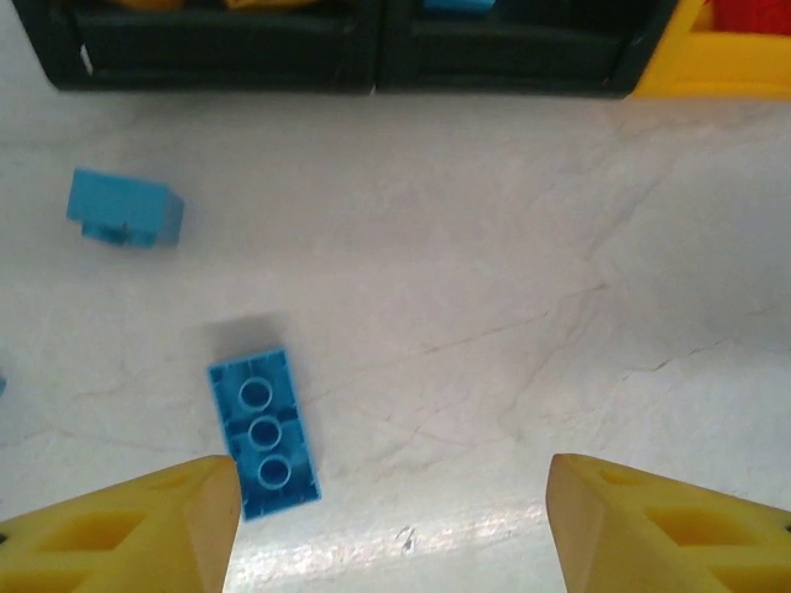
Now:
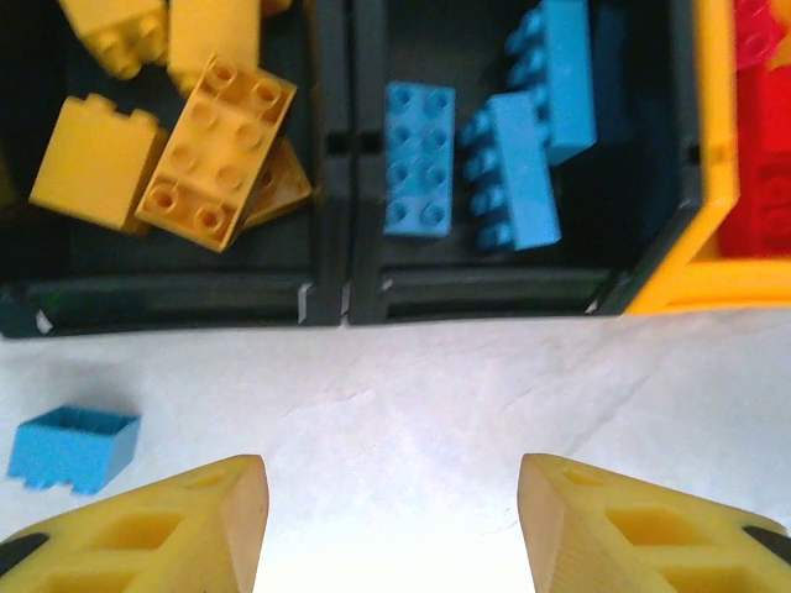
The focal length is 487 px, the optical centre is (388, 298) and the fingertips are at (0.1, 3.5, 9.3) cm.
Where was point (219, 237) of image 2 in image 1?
out of view
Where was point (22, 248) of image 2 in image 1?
out of view
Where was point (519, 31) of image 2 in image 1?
out of view
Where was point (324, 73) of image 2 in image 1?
out of view
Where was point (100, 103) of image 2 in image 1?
out of view
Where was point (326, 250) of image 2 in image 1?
out of view
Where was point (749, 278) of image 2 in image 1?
[749, 57]
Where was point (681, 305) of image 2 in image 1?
[687, 85]
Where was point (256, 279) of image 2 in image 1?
[292, 21]
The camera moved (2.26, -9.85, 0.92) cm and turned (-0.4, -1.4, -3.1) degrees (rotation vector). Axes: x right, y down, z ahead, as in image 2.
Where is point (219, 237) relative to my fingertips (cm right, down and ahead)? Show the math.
In image 1: out of view, so can't triangulate
Depth by eye ≈ 16.8 cm
Right of the camera = (x − centre x) × depth ÷ focal length = (219 − 388) × 16.8 ÷ 487 = -5.8 cm
Down from the camera = (y − centre y) × depth ÷ focal length = (237 − 298) × 16.8 ÷ 487 = -2.1 cm
Offset = (right, down, depth) − fingertips = (-5.8, -2.1, 16.8) − (0.1, 3.5, 9.3) = (-5.9, -5.6, 7.5) cm
Between the fingers? no
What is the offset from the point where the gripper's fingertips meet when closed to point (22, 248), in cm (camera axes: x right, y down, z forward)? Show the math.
In image 1: out of view, so can't triangulate
Depth by eye ≈ 16.7 cm
Right of the camera = (x − centre x) × depth ÷ focal length = (22 − 388) × 16.7 ÷ 487 = -12.6 cm
Down from the camera = (y − centre y) × depth ÷ focal length = (248 − 298) × 16.7 ÷ 487 = -1.7 cm
Offset = (right, down, depth) − fingertips = (-12.6, -1.7, 16.7) − (0.1, 3.5, 9.3) = (-12.7, -5.2, 7.4) cm
Between the fingers? no
